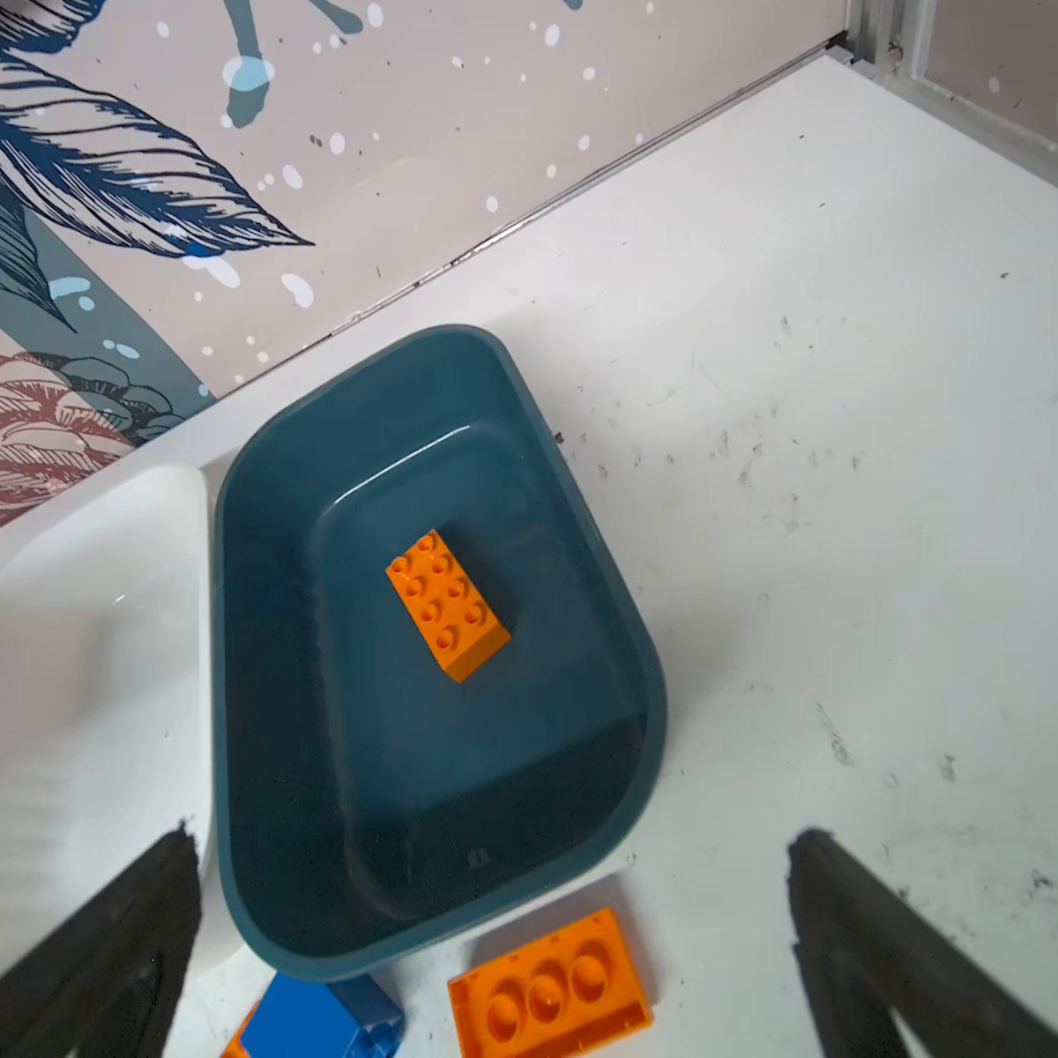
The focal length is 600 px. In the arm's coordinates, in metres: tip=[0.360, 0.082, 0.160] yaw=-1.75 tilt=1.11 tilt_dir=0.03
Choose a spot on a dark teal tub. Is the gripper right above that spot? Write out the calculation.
Dark teal tub: at (418, 795)
Spot straight below the gripper: (655, 911)
Gap right in the picture ≈ -0.092 m
Gap up in the picture ≈ 0.042 m
Picture right, in the arm's axes = (cos(yaw), sin(yaw)) = (cos(-1.75), sin(-1.75)) = (-0.178, -0.984)
Picture up, in the arm's axes = (-sin(yaw), cos(yaw)) = (0.984, -0.178)
Move = gap right × picture right + gap up × picture up = -0.092 × (-0.178, -0.984) + 0.042 × (0.984, -0.178) = (0.058, 0.083) m
Goal = tip + move = (0.360, 0.082) + (0.058, 0.083) = (0.418, 0.165) m
Distance to move = √(0.058² + 0.083²) = 0.101 m
Lined up (within 0.02 m)? 0.101 ≥ 0.02, so no
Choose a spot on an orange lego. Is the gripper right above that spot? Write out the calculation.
Orange lego: at (465, 633)
Spot straight below the gripper: (655, 911)
Gap right in the picture ≈ -0.062 m
Gap up in the picture ≈ 0.099 m
Picture right, in the arm's axes = (cos(yaw), sin(yaw)) = (cos(-1.75), sin(-1.75)) = (-0.178, -0.984)
Picture up, in the arm's axes = (-sin(yaw), cos(yaw)) = (0.984, -0.178)
Move = gap right × picture right + gap up × picture up = -0.062 × (-0.178, -0.984) + 0.099 × (0.984, -0.178) = (0.108, 0.043) m
Goal = tip + move = (0.360, 0.082) + (0.108, 0.043) = (0.468, 0.125) m
Distance to move = √(0.108² + 0.043²) = 0.116 m
Lined up (within 0.02 m)? 0.116 ≥ 0.02, so no
